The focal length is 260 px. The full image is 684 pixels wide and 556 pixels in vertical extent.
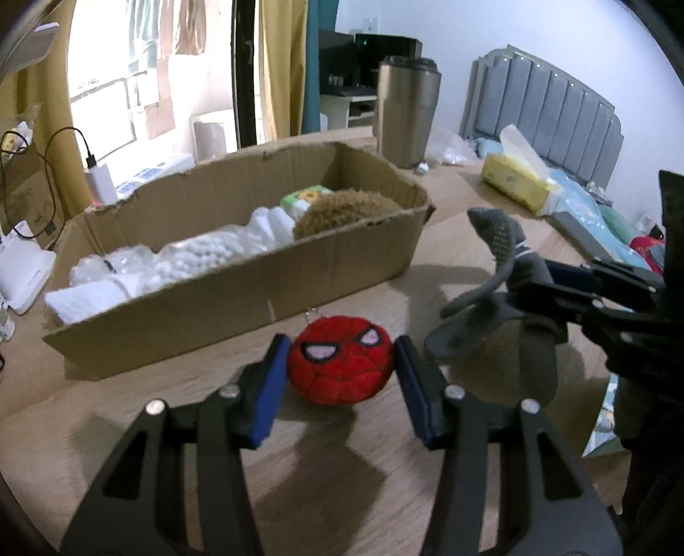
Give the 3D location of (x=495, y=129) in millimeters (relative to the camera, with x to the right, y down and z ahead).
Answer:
(1201, -1134, 1531)

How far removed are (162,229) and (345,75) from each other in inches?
67.57

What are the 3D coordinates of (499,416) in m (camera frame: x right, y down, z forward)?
(0.053, 0.047, 0.066)

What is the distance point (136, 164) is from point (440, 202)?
2.436m

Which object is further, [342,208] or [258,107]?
[258,107]

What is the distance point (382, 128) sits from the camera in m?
0.330

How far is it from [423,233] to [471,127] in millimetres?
1969

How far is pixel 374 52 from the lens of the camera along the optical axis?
4.134ft

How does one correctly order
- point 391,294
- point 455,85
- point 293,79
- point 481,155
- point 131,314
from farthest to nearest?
1. point 455,85
2. point 481,155
3. point 293,79
4. point 391,294
5. point 131,314

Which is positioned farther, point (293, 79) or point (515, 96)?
point (515, 96)

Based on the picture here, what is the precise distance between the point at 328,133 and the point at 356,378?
1.657 feet

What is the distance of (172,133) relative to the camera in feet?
5.746

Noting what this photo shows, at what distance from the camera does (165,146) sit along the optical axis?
5.796 feet

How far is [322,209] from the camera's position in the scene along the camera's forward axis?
14.7 cm

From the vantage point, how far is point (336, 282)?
0.162 metres

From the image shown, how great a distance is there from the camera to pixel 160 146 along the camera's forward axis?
1717mm

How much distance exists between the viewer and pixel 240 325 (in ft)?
0.489

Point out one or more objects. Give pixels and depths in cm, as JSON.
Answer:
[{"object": "cardboard box", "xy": [213, 299], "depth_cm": 11.8}, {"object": "glove", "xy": [496, 231], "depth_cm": 14.2}]
